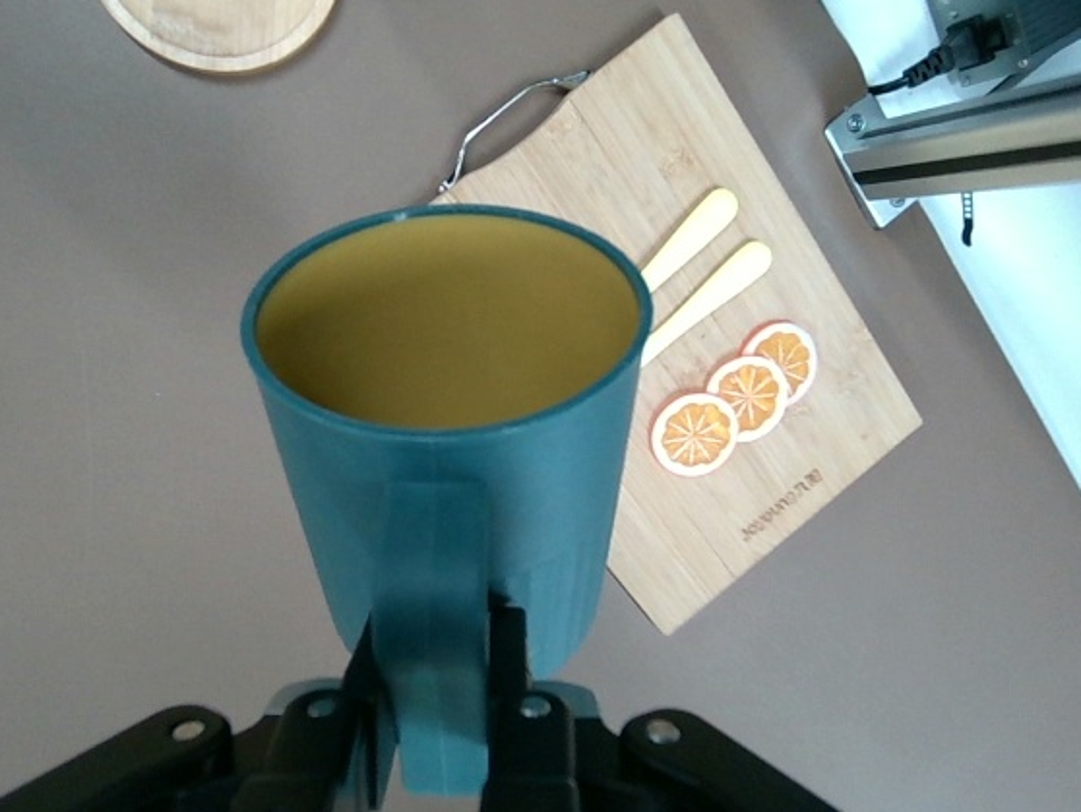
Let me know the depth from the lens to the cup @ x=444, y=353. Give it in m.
0.178 m
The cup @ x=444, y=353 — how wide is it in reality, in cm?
6.6 cm
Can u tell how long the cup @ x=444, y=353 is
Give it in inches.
4.2 in
